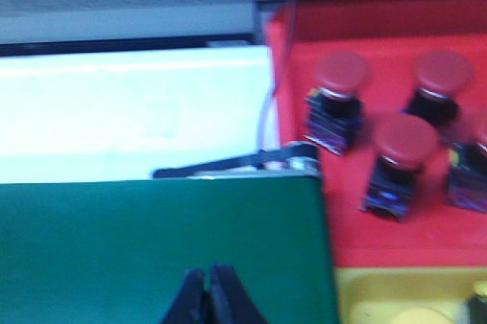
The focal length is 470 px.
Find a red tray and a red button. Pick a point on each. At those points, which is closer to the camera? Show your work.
Red tray: at (390, 31), depth ≈ 43.5 cm
Red button: at (404, 138), depth ≈ 29.2 cm
Compare the depths: 29.2 < 43.5
Closer to the camera: red button
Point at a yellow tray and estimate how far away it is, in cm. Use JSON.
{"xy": [373, 292], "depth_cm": 31.2}
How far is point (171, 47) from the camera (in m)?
0.47
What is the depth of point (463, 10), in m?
0.41
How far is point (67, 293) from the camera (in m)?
0.27
